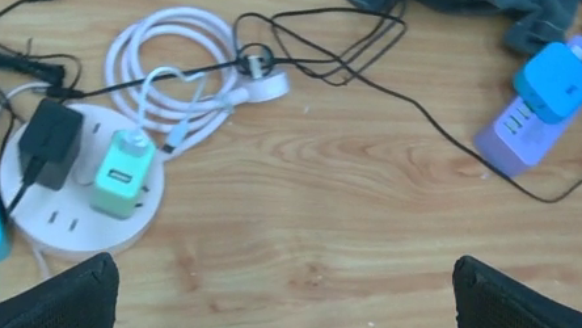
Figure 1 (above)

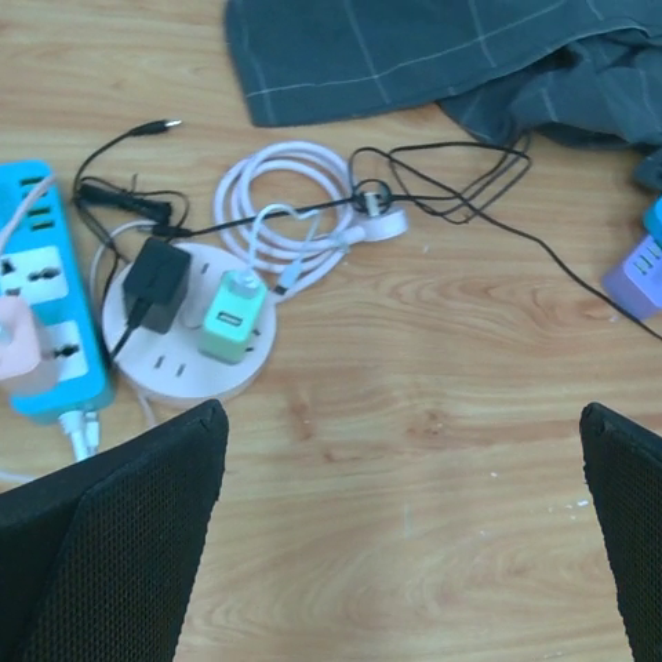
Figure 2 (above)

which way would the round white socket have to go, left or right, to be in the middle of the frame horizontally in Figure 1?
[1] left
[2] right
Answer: 2
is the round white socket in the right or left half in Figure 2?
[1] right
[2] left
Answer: 2
